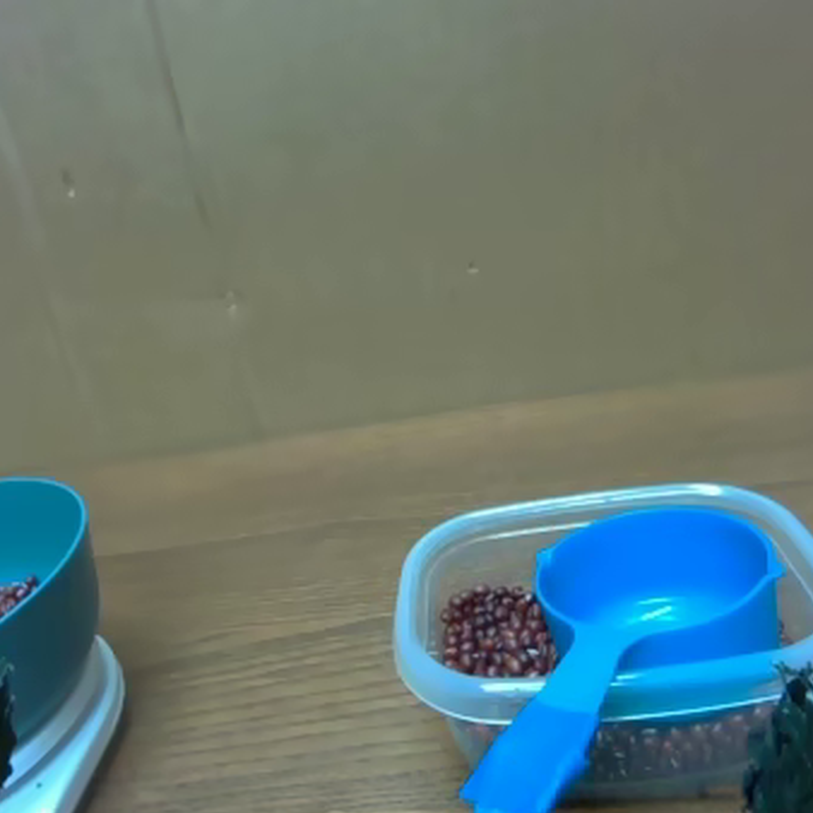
Tell me how far into the scene the small blue scoop at [655, 580] sits, measured from the camera. Answer in a sentence.
Looking through the camera, the small blue scoop at [655, 580] is about 0.335 m away.

How far do I shift left or right to line up with the small blue scoop at [655, 580]? Answer in a sentence.
The horizontal offset in the image from the tool tip to the small blue scoop at [655, 580] is 0.110 m to the right.

